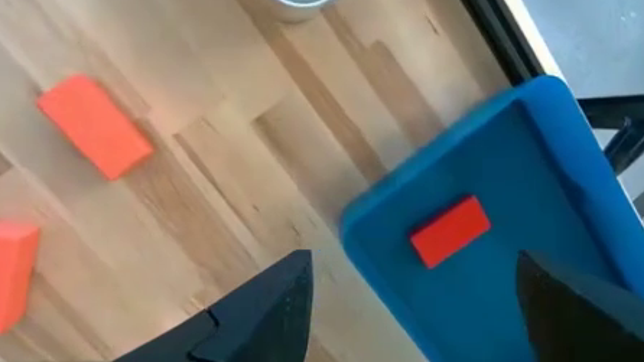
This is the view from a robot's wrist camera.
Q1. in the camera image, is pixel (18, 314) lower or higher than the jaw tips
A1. lower

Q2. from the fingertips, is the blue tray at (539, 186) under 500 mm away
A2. yes

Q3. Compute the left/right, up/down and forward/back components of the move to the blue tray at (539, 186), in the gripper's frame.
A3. 127 mm to the right / 83 mm down / 276 mm forward

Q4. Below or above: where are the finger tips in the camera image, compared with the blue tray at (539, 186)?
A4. below

